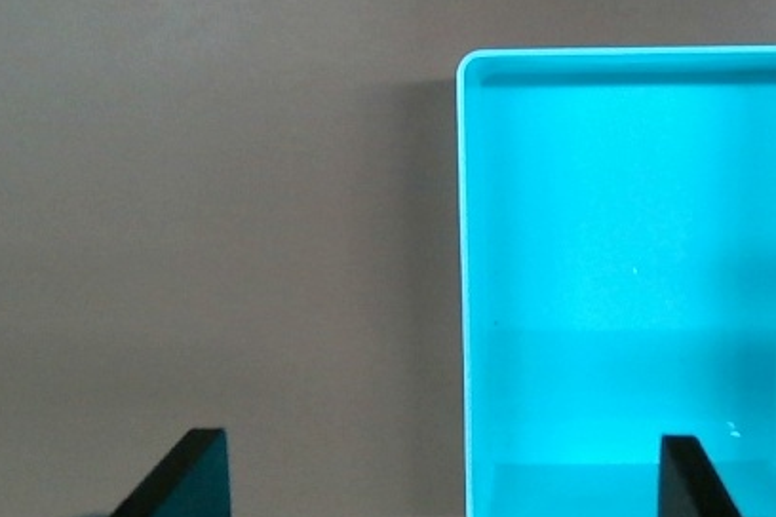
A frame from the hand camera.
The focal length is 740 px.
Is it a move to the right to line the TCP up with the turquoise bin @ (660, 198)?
Yep
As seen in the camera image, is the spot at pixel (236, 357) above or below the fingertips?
Above
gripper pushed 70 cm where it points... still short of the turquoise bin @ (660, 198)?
Nope
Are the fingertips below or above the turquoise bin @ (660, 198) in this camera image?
Below
